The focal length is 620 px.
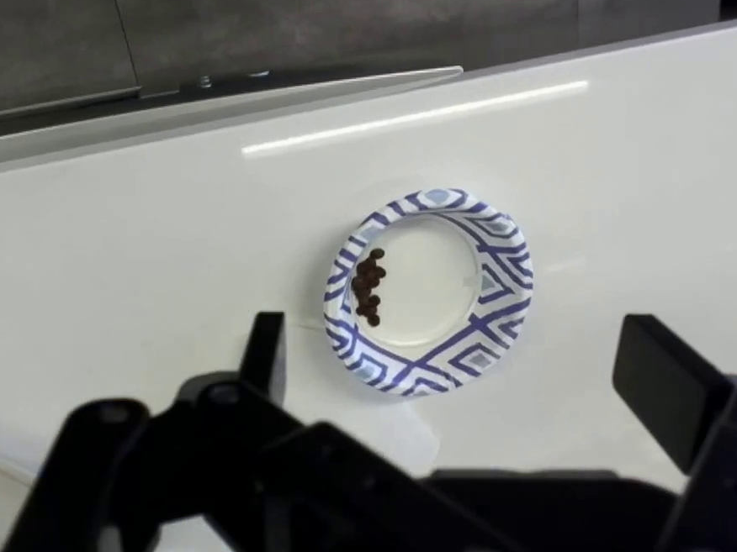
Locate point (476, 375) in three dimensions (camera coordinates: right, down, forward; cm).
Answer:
(8.0, 7.4, 46.7)

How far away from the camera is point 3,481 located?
0.413 meters

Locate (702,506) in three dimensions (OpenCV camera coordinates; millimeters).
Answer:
(42, 29, 80)

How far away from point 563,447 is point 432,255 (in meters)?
0.233

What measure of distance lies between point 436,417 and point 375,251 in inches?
6.21

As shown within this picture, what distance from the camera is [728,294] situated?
0.544m

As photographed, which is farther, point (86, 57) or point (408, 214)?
point (86, 57)

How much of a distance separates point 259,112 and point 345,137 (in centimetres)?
5.9

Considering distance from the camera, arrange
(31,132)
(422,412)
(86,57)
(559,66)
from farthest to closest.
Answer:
(86,57)
(422,412)
(559,66)
(31,132)

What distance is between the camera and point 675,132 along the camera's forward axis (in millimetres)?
471

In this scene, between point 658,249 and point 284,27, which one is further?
point 284,27

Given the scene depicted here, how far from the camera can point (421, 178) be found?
0.429m

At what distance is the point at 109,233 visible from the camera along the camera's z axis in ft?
1.258

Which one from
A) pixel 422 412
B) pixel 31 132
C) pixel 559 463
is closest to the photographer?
pixel 31 132

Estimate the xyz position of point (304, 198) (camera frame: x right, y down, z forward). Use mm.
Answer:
(-43, -52, 411)

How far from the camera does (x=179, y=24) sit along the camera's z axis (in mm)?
1113

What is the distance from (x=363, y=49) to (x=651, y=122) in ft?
2.801

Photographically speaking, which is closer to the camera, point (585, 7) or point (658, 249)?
point (658, 249)

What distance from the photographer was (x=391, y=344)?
46.2 centimetres

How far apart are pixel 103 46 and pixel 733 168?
1.027 meters

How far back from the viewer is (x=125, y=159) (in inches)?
14.62

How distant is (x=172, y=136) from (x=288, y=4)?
88.2 centimetres

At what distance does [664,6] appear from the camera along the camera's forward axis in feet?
4.462
